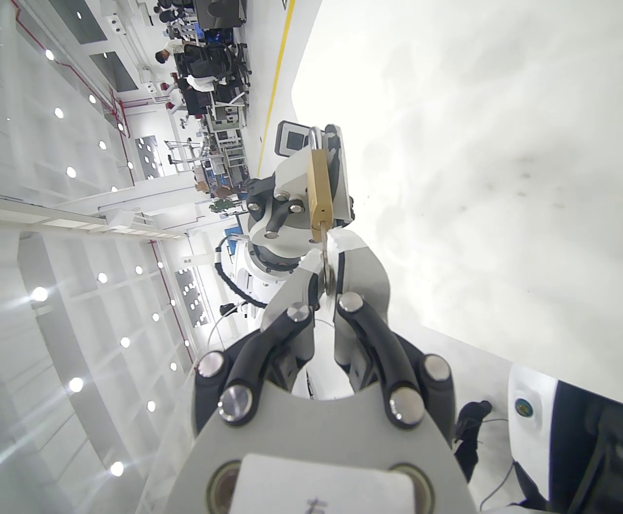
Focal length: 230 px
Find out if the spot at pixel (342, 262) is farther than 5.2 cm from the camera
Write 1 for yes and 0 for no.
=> 1
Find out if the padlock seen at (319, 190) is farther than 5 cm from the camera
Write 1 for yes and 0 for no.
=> 1
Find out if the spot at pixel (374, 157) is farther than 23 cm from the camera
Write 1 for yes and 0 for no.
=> 1
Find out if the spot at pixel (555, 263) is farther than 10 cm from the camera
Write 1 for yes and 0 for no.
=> 1
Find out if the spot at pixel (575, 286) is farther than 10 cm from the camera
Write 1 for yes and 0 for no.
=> 1
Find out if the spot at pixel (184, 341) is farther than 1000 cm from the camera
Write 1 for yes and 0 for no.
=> 0
